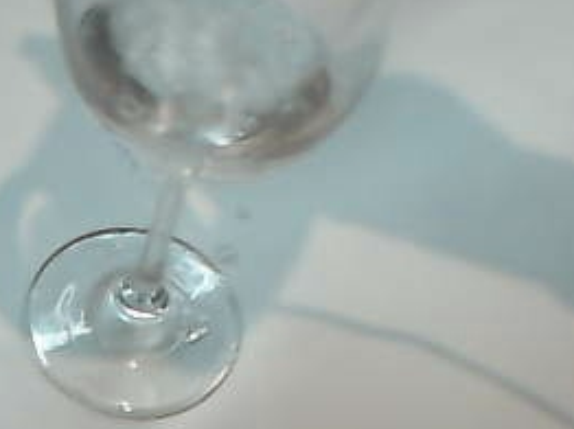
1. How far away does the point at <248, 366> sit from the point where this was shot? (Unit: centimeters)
34.2 cm
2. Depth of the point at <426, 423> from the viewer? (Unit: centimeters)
34.7 cm
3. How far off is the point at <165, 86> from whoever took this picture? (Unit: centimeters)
20.6 cm
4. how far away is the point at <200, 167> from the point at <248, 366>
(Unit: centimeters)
13.2 cm
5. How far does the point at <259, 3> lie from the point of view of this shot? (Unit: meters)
0.188 m
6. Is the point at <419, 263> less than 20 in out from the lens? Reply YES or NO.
YES
